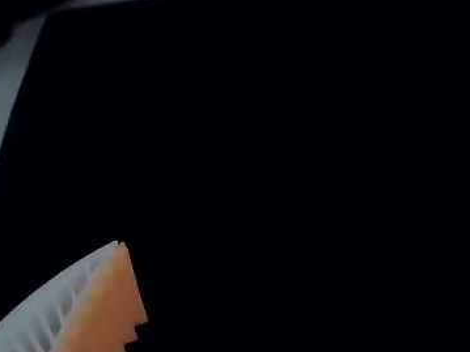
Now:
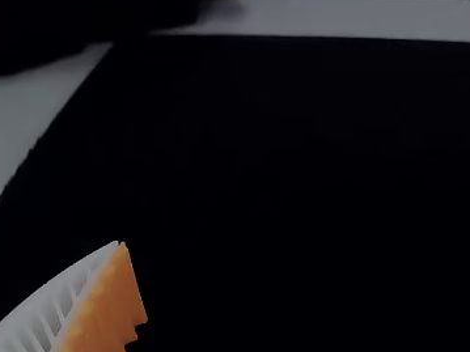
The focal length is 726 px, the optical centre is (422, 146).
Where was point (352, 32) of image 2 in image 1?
out of view
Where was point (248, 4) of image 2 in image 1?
out of view
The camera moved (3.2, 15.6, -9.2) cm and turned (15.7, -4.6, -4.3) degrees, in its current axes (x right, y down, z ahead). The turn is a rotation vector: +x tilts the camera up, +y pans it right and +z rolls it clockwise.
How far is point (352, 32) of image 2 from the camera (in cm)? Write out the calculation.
In image 1: out of view, so can't triangulate
Depth by eye ≈ 95.7 cm
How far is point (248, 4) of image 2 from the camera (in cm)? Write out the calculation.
In image 1: out of view, so can't triangulate
Depth by eye ≈ 106.0 cm
